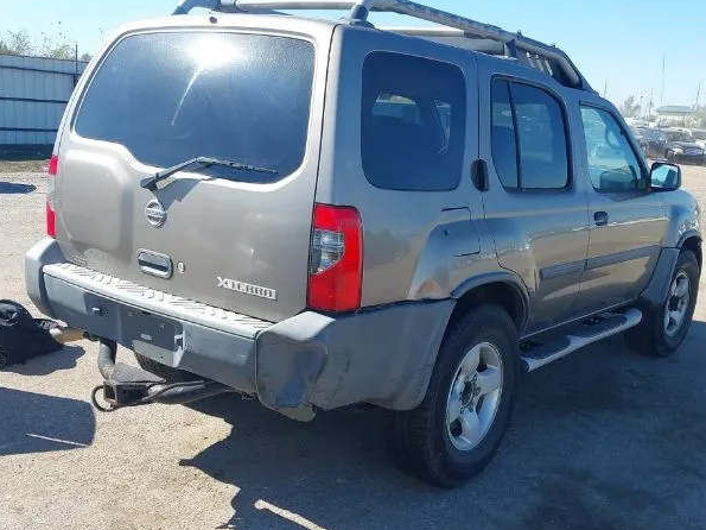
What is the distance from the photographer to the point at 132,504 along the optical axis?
393 cm

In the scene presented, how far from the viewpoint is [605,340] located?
723 cm

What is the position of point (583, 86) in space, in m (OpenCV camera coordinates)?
(1.50, -1.16, 5.54)

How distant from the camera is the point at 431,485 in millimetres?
4232

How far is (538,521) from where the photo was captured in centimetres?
398

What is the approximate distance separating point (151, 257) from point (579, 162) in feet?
8.71

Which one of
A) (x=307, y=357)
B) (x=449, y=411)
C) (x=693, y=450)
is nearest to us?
(x=307, y=357)

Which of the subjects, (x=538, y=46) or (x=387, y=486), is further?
(x=538, y=46)

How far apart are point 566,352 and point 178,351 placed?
251 cm

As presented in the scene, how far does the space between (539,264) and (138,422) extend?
7.85ft

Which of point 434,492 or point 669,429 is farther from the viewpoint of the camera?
point 669,429

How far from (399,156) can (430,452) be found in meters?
1.41

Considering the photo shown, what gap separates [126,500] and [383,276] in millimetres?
1593

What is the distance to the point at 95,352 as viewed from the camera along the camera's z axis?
5.98m

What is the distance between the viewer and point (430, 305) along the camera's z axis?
3.79 metres

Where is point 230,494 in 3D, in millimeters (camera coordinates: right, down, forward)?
(-573, 1079, 4066)

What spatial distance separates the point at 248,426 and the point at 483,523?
153 centimetres

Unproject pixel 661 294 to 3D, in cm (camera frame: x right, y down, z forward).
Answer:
(234, 22, 640)

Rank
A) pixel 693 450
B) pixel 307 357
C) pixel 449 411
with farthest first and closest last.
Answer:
pixel 693 450
pixel 449 411
pixel 307 357

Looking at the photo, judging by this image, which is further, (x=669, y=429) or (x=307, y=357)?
(x=669, y=429)

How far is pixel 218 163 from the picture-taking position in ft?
12.1

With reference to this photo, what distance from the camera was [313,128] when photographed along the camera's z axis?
3459 millimetres

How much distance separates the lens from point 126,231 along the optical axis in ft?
13.1
